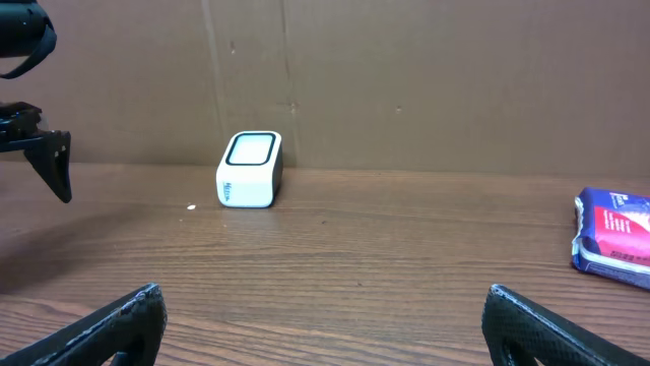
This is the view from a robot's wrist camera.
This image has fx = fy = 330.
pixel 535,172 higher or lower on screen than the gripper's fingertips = higher
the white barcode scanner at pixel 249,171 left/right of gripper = left
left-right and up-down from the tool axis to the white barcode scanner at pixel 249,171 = 4.5 in left, then 4.9 in down
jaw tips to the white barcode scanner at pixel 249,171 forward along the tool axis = 15.6 in
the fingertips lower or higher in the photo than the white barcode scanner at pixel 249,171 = lower
